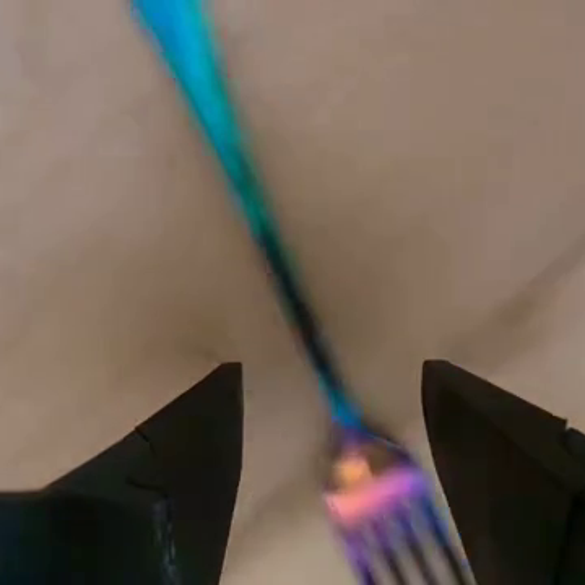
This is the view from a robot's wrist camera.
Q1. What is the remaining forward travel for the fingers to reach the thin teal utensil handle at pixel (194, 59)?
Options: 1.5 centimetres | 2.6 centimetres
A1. 1.5 centimetres

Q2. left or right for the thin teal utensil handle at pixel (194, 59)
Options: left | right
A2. left

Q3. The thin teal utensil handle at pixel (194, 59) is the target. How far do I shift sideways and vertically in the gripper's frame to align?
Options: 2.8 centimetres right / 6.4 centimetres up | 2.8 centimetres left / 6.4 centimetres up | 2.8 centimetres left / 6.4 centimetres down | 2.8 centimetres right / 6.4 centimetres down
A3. 2.8 centimetres left / 6.4 centimetres up

